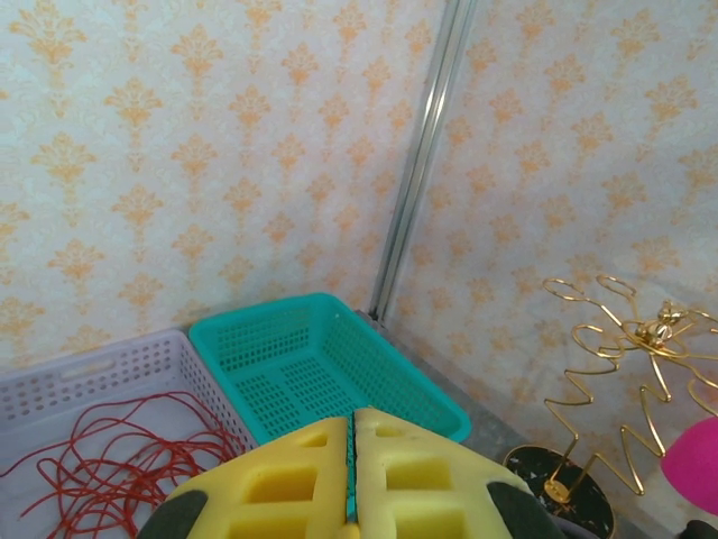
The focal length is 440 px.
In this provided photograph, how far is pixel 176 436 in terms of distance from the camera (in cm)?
58.9

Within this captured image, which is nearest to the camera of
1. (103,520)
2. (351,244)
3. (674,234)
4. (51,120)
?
(51,120)

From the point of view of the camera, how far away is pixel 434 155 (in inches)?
31.87

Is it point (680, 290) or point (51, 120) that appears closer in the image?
point (51, 120)

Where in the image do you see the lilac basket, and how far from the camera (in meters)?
(67,389), 0.579 meters

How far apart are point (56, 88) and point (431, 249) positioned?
635 millimetres

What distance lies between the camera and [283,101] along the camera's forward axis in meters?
0.60

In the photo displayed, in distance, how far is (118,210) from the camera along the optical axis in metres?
0.53

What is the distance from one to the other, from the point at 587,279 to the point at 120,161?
0.65 meters

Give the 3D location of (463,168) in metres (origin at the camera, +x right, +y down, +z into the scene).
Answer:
(0.193, -0.178, 0.772)

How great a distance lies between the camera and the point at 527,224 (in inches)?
27.87

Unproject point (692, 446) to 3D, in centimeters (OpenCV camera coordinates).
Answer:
(38.6, 20.0, 49.7)

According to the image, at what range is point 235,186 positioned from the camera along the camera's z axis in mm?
618

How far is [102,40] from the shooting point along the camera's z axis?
0.44m

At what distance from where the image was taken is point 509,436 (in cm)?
71.9

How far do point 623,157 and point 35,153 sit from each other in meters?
0.70

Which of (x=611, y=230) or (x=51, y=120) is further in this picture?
(x=611, y=230)

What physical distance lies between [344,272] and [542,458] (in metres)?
0.46
